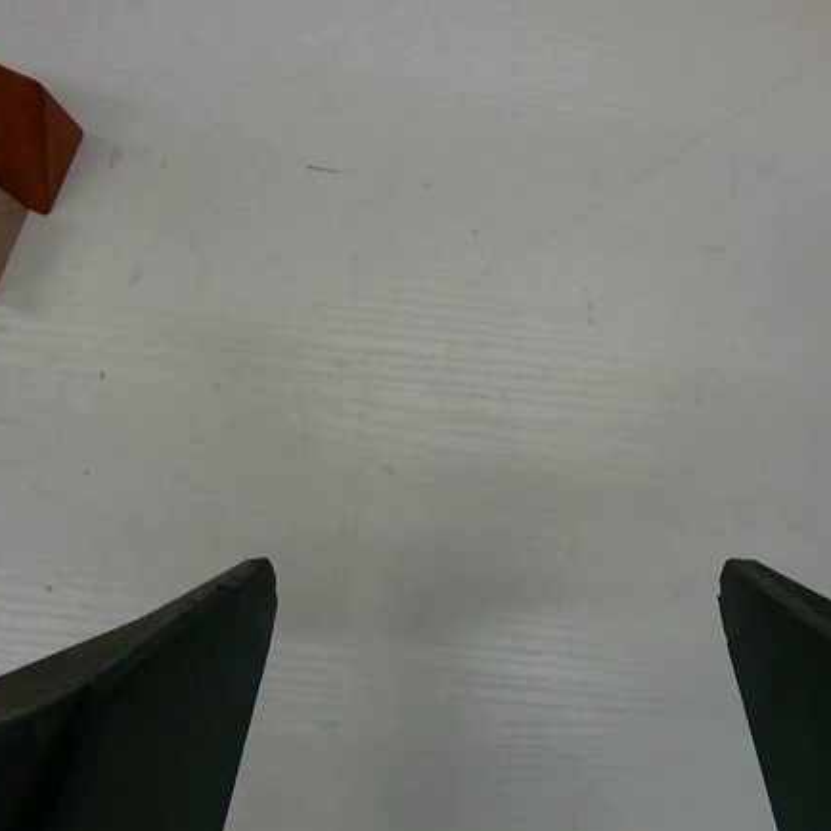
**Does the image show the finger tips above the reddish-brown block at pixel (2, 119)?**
no

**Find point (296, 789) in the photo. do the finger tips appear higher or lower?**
higher

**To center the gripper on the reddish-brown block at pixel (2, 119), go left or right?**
left

